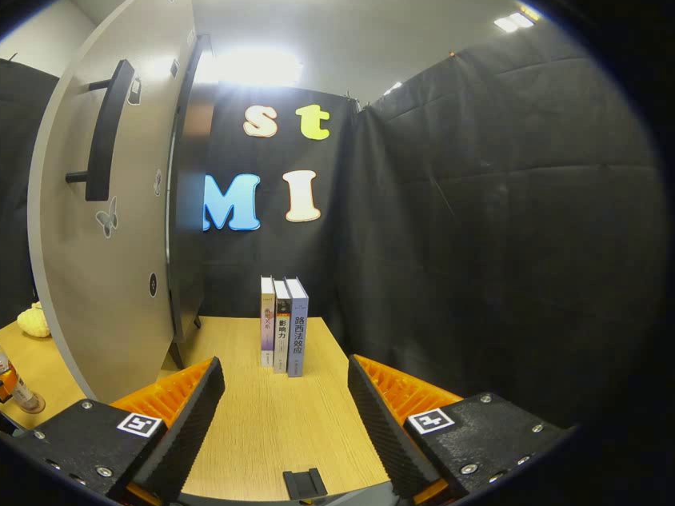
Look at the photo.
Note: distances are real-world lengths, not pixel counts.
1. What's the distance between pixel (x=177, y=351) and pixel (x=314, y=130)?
around 126.7 cm
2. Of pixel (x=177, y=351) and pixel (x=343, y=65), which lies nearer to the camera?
pixel (x=177, y=351)
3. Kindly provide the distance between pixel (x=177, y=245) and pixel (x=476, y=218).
around 81.9 cm
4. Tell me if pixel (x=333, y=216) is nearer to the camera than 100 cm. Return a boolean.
false
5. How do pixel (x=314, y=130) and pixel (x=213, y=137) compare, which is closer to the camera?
pixel (x=213, y=137)
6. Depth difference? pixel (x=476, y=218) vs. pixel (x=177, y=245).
around 27.4 cm
